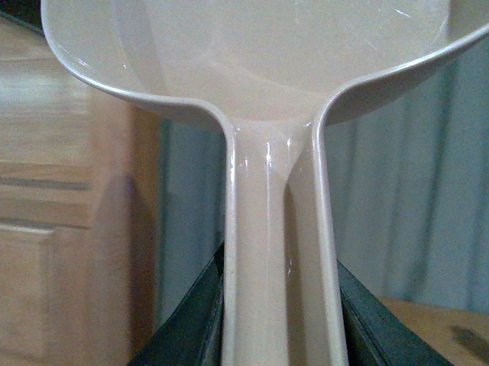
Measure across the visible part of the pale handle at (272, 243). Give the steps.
Physical span ≈ 2.7 cm
Edges: (226, 243), (333, 243)
Apparent span = 333 - 226 = 107 px
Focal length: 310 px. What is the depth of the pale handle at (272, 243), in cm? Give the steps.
Depth = focal length · physical span / apparent span = 310 · 2.7 / 107 = 7.8 cm
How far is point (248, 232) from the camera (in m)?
0.086
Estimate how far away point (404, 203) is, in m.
0.729
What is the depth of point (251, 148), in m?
0.099
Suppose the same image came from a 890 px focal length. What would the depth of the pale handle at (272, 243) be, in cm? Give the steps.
Depth = focal length · physical span / apparent span = 890 · 2.7 / 107 = 22.5 cm
